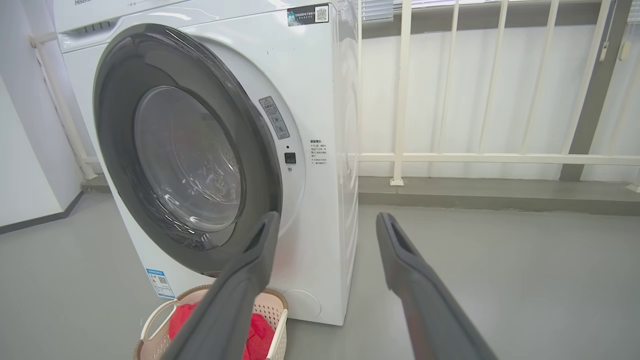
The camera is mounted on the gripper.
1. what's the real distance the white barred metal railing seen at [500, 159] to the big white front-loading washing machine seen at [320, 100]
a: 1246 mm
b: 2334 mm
a
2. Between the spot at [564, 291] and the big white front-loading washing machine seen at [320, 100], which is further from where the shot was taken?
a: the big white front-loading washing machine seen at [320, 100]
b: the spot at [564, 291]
b
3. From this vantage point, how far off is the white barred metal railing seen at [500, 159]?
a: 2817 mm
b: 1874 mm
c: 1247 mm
c
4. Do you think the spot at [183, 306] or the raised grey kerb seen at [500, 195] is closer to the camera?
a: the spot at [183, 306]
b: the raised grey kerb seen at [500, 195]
a
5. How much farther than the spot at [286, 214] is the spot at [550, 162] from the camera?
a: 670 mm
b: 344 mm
a
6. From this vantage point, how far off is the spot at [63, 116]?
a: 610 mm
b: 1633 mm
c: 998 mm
b
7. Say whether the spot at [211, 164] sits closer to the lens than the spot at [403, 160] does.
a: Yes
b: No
a
